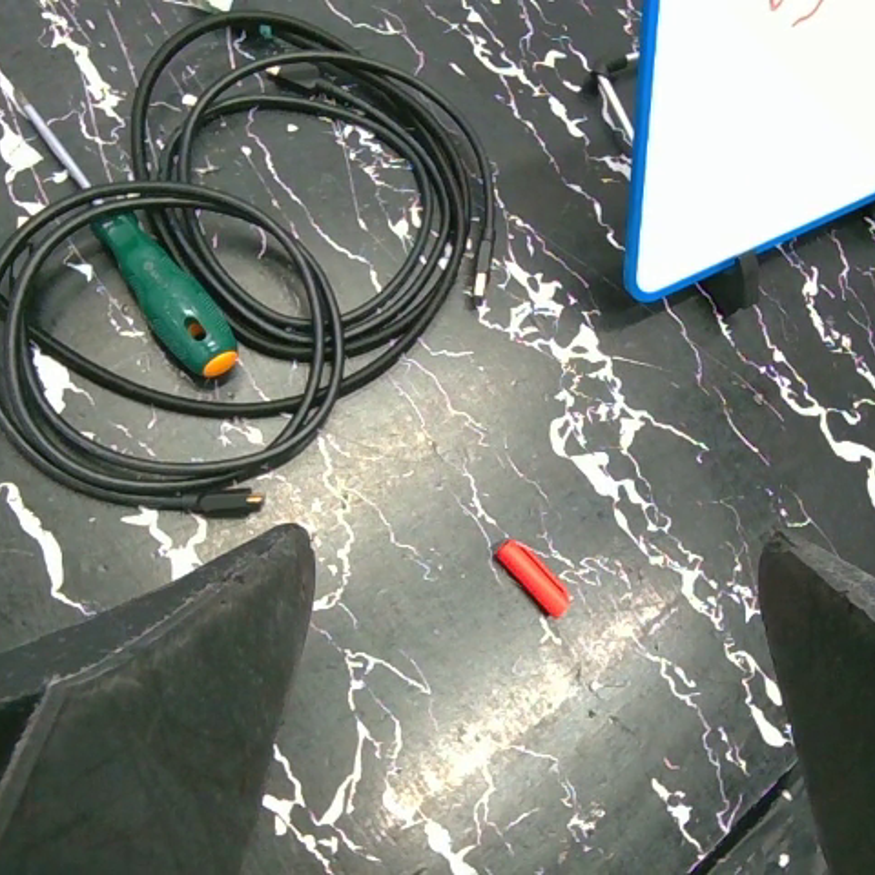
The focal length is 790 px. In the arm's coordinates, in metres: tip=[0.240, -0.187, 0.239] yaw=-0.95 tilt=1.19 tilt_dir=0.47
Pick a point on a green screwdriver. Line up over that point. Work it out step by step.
Green screwdriver: pixel (192, 329)
Spot straight below the gripper: (365, 618)
Offset right in the picture ~ -0.084 m
Offset up in the picture ~ 0.118 m
Picture right, in the arm's axes = (cos(yaw), sin(yaw)) = (cos(-0.95), sin(-0.95)) = (0.582, -0.813)
Picture up, in the arm's axes = (-sin(yaw), cos(yaw)) = (0.813, 0.582)
Move = offset right * picture right + offset up * picture up = -0.084 * (0.582, -0.813) + 0.118 * (0.813, 0.582) = (0.047, 0.137) m
Goal = tip + move = (0.240, -0.187) + (0.047, 0.137) = (0.287, -0.050) m
Length of the move = sqrt(0.047**2 + 0.137**2) = 0.145 m
Lined up to begin with (within 0.02 m)? 0.145 >= 0.02, so no
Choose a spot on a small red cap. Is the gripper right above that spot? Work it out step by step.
Small red cap: pixel (518, 560)
Spot straight below the gripper: (365, 618)
Offset right in the picture ~ 0.068 m
Offset up in the picture ~ 0.028 m
Picture right, in the arm's axes = (cos(yaw), sin(yaw)) = (cos(-0.95), sin(-0.95)) = (0.582, -0.813)
Picture up, in the arm's axes = (-sin(yaw), cos(yaw)) = (0.813, 0.582)
Move = offset right * picture right + offset up * picture up = 0.068 * (0.582, -0.813) + 0.028 * (0.813, 0.582) = (0.062, -0.039) m
Goal = tip + move = (0.240, -0.187) + (0.062, -0.039) = (0.302, -0.226) m
Length of the move = sqrt(0.062**2 + (-0.039)**2) = 0.073 m
Lined up (within 0.02 m)? 0.073 >= 0.02, so no
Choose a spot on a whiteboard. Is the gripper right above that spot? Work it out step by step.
Whiteboard: pixel (813, 99)
Spot straight below the gripper: (365, 618)
Offset right in the picture ~ 0.195 m
Offset up in the picture ~ 0.257 m
Picture right, in the arm's axes = (cos(yaw), sin(yaw)) = (cos(-0.95), sin(-0.95)) = (0.582, -0.813)
Picture up, in the arm's axes = (-sin(yaw), cos(yaw)) = (0.813, 0.582)
Move = offset right * picture right + offset up * picture up = 0.195 * (0.582, -0.813) + 0.257 * (0.813, 0.582) = (0.322, -0.009) m
Goal = tip + move = (0.240, -0.187) + (0.322, -0.009) = (0.562, -0.196) m
Length of the move = sqrt(0.322**2 + (-0.009)**2) = 0.322 m
Lined up (within 0.02 m)? 0.322 >= 0.02, so no
